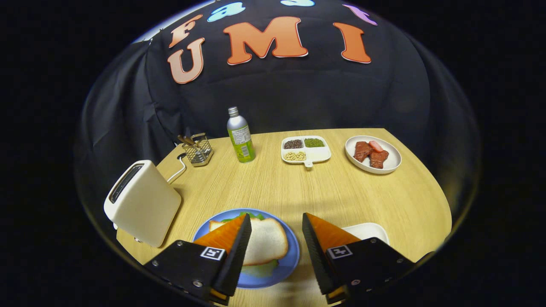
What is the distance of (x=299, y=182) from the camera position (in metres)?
0.35

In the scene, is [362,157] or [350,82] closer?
[362,157]

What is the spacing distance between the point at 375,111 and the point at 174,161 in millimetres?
1005

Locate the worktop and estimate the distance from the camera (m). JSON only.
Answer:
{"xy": [273, 187], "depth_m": 0.348}

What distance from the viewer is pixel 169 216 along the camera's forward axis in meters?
0.24

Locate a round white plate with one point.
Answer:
[390, 166]

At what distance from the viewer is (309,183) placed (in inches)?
13.61

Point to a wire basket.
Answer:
[198,149]

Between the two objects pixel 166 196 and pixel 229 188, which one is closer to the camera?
pixel 166 196

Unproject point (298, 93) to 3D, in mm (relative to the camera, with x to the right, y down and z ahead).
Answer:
(99, -334, 549)

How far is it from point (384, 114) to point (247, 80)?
715mm

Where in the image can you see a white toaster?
(143, 203)

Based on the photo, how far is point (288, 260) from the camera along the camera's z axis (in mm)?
171

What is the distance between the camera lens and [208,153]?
0.49m

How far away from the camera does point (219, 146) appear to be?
57.8 cm

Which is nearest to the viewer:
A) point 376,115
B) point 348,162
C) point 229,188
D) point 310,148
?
point 229,188

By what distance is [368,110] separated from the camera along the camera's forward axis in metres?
0.54

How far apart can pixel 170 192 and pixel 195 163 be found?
0.20 meters

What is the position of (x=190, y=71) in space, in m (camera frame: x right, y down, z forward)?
(-0.471, -0.552, 0.501)

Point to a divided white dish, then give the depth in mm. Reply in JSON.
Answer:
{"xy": [306, 150], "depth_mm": 444}

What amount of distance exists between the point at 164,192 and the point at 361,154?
0.56 metres

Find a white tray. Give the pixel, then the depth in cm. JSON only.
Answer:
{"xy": [367, 230], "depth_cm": 19.6}

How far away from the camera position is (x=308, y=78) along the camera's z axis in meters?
0.49
